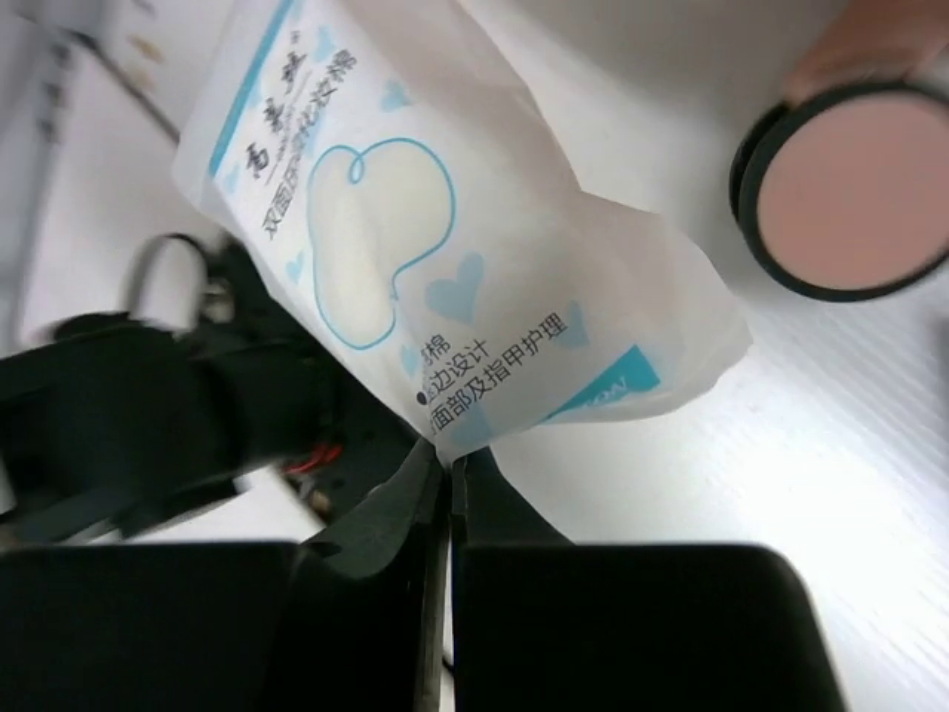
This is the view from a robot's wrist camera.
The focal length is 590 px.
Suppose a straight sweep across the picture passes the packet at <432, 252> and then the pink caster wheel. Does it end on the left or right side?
right
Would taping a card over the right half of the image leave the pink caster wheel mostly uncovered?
no
